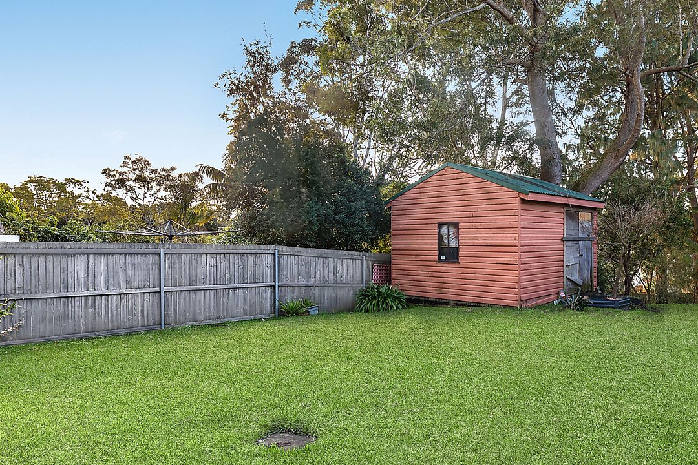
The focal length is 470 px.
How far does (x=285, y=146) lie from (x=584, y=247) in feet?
28.4

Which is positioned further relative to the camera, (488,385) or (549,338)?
(549,338)

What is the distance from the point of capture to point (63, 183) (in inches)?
1060

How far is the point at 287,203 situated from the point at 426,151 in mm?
6609

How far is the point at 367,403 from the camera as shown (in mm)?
4158

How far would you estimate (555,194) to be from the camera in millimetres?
11206

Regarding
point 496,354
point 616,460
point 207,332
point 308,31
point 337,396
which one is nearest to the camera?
point 616,460

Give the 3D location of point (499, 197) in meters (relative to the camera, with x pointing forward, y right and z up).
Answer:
(10.27, 3.41, 0.78)

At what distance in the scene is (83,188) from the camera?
2745 cm

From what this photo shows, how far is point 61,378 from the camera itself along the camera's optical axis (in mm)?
5274

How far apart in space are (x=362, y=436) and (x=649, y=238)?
1302cm

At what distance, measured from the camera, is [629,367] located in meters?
5.16

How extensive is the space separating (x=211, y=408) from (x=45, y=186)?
26.7 meters

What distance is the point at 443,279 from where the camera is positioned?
11280mm

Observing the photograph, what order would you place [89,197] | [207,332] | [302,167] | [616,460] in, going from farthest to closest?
[89,197], [302,167], [207,332], [616,460]

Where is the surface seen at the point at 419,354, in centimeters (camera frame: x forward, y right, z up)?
(605, 95, -162)

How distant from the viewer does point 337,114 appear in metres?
19.6

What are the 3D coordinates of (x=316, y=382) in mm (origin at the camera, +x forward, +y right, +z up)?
(4911, -330, -1582)

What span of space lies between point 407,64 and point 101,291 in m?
11.6

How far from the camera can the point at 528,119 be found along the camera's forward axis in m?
19.4

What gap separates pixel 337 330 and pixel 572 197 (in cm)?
753

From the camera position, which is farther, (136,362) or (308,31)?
(308,31)

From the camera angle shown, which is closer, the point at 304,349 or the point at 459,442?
the point at 459,442
